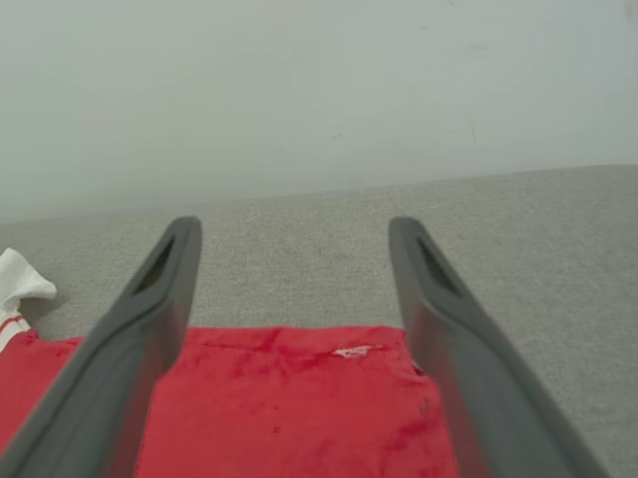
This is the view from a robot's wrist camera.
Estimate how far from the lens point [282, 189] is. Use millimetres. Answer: 623
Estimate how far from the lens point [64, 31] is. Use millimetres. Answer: 502
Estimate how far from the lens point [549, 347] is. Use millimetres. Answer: 270
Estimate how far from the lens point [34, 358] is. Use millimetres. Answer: 283
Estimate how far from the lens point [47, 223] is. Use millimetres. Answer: 463
